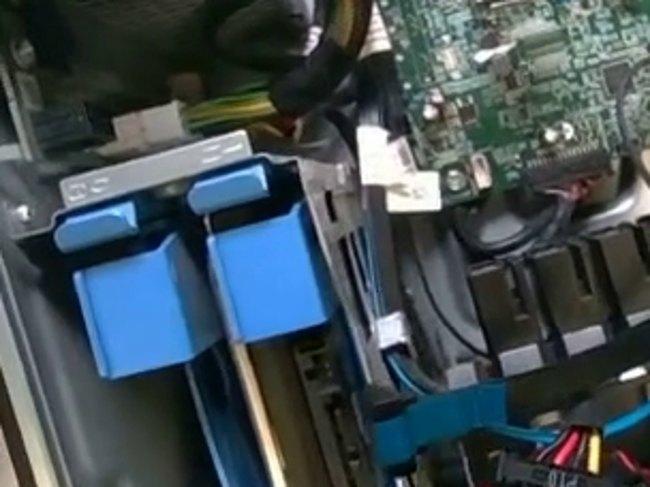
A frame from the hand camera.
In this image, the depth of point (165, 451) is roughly 25.4 centimeters.
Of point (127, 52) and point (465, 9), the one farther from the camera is point (465, 9).
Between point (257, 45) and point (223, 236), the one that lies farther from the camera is point (257, 45).
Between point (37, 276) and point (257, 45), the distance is 14.0 centimeters.
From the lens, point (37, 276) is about 20.9 centimeters away.
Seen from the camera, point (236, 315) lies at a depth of 20.3 centimeters.
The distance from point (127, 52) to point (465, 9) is 13.0 centimeters.
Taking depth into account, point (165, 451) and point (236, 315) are 7.1 centimeters apart.
